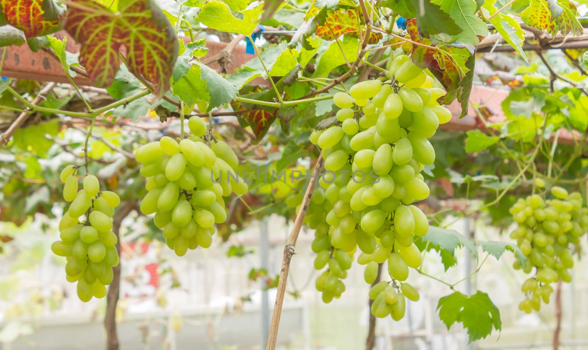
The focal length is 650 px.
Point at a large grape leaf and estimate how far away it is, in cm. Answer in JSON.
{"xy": [445, 66], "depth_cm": 64.5}
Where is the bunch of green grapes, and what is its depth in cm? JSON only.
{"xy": [381, 172], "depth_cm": 64.4}
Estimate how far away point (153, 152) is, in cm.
72.2
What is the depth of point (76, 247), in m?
0.725
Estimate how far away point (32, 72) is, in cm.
85.2
